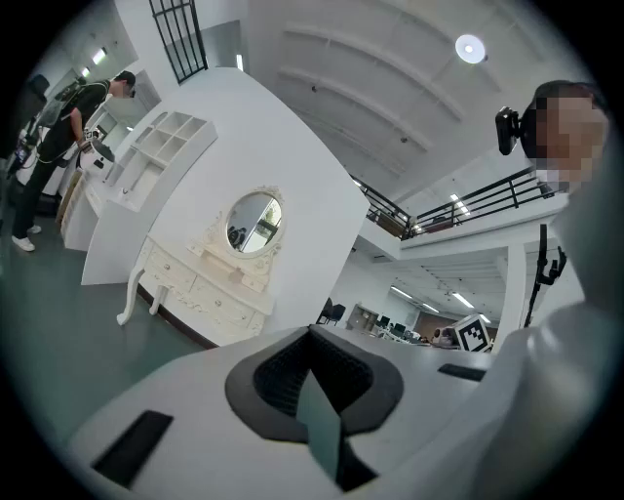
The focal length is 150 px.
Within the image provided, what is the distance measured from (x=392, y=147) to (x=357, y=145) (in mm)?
1284

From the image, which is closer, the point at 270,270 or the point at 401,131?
the point at 270,270

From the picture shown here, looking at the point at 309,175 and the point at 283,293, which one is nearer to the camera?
the point at 283,293

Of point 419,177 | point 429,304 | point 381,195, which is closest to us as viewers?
point 381,195

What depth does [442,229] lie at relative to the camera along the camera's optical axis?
264.6 cm

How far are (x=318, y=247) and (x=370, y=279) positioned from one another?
3701 millimetres

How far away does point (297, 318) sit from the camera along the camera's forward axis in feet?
4.057

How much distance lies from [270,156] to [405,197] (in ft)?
16.028

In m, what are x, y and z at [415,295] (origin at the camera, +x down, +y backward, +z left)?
(1.901, -5.357, -4.397)

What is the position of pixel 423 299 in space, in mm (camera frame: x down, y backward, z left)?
(2099, -5290, -4800)

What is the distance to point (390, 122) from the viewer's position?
337.8 cm

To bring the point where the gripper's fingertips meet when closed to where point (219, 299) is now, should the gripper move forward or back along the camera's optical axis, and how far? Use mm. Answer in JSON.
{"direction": "forward", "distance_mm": 625}

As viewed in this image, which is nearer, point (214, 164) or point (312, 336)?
point (312, 336)

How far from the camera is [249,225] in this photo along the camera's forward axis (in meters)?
1.235

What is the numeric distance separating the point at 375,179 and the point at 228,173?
5.621 m

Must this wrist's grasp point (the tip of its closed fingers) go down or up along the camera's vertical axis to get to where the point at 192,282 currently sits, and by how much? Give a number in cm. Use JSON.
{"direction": "down", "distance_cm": 13.7}

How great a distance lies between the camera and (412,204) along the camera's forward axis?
15.463ft

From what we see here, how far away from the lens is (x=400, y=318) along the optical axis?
563.1 centimetres

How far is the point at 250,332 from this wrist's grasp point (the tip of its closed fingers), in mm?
855

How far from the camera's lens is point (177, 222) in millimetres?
1113

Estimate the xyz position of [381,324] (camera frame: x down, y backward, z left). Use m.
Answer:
(3.121, -5.484, -2.926)

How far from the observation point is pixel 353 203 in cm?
147.5

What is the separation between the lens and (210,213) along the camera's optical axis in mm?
1170

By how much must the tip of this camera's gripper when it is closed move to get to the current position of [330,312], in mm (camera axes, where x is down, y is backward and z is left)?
(1631, -3670, -474)

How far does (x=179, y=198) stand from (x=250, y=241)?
0.915 meters

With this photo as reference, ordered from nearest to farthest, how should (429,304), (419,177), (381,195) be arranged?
(381,195) < (419,177) < (429,304)

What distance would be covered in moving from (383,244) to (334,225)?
2339 millimetres
